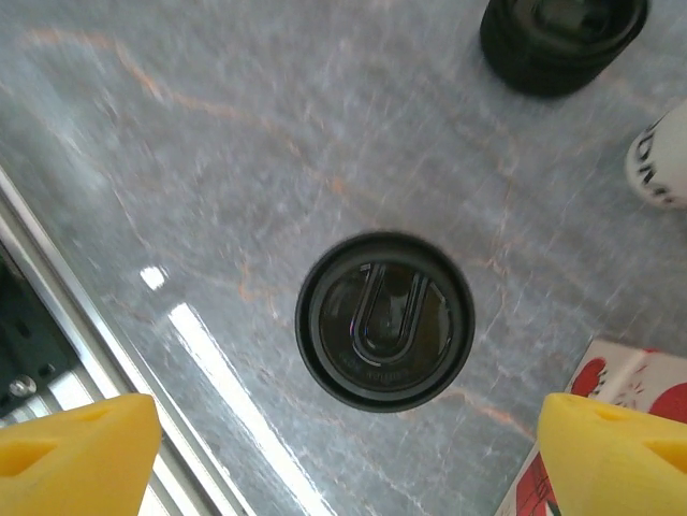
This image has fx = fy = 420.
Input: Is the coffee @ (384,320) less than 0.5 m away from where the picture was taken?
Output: Yes
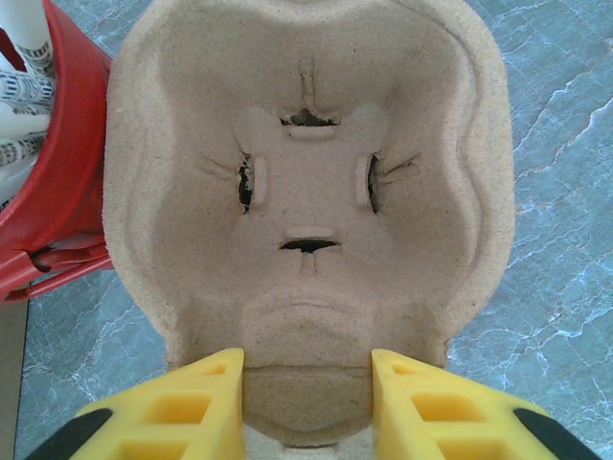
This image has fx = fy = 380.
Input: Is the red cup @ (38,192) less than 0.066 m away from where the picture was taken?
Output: No
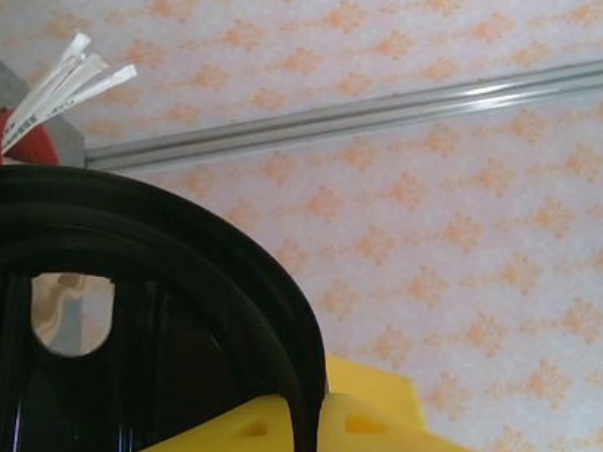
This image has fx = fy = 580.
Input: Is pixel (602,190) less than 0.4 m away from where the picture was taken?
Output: No
